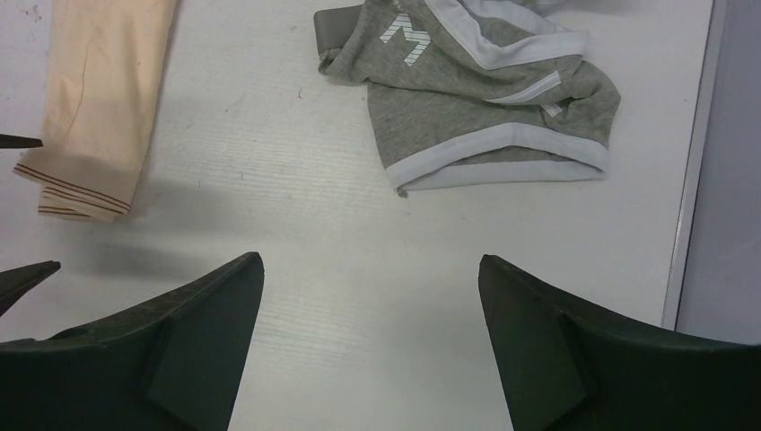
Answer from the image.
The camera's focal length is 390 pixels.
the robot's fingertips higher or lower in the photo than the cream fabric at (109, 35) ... lower
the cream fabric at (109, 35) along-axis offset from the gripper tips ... 10.1 inches
